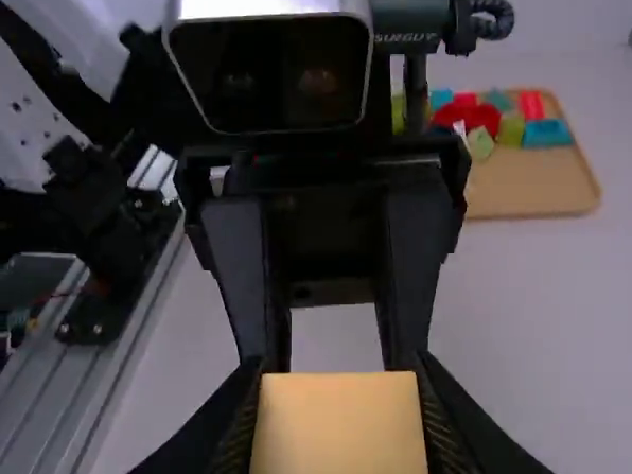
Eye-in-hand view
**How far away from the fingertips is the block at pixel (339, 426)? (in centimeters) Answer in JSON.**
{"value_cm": 1.3}

